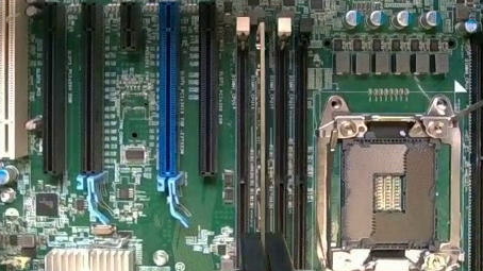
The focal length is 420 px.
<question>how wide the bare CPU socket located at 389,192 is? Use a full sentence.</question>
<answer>The bare CPU socket located at 389,192 is roughly 4.8 cm across.</answer>
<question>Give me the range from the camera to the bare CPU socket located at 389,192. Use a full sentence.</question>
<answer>The scene depth at the bare CPU socket located at 389,192 is 22.2 cm.</answer>
